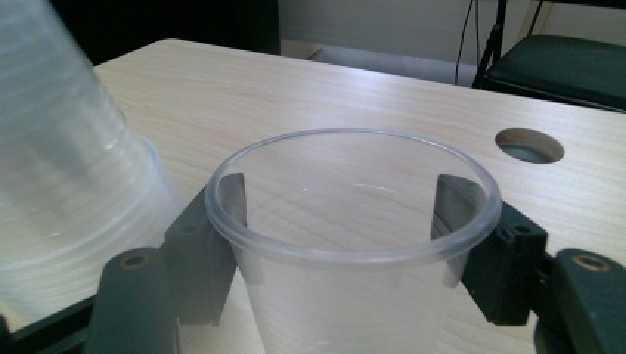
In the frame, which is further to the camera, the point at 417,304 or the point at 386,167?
the point at 386,167

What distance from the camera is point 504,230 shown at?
73 millimetres

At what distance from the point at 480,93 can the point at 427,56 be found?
120.6 cm

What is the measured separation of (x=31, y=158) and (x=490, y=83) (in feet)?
3.374

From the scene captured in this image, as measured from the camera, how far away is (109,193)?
0.102 metres

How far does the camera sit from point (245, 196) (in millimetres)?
110

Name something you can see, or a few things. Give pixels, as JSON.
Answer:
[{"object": "single clear cup", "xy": [347, 221]}]

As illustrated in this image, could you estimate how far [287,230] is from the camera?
5.35 inches

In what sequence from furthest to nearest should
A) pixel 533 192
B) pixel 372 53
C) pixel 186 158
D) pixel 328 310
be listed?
pixel 372 53, pixel 186 158, pixel 533 192, pixel 328 310

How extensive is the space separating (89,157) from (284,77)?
32.2cm

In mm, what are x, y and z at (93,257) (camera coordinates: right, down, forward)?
(-70, 26, 103)

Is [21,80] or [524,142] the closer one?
[21,80]

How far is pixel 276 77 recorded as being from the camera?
395 mm

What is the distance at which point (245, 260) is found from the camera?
0.238 feet

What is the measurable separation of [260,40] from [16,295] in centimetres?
129.0

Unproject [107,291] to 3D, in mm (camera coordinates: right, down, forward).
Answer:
(-37, 21, 57)

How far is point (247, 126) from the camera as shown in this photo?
0.313 metres

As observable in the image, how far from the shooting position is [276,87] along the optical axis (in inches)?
14.72
